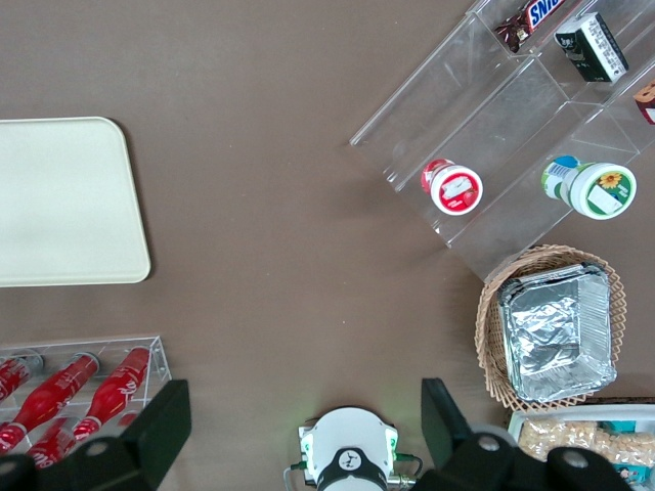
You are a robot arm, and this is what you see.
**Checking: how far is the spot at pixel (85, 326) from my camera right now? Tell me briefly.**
I'd estimate 0.700 m.

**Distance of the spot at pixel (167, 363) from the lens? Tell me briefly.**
Close to 0.720 m.

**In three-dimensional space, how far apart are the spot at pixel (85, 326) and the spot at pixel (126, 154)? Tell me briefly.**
Estimated: 0.317 m.

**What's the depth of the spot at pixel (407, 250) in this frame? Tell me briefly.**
It's 0.647 m away.

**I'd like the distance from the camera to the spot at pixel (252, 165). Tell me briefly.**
Approximately 0.604 m.

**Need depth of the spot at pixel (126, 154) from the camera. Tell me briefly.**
I'd estimate 0.595 m.

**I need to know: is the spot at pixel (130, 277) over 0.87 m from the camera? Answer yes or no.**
No.

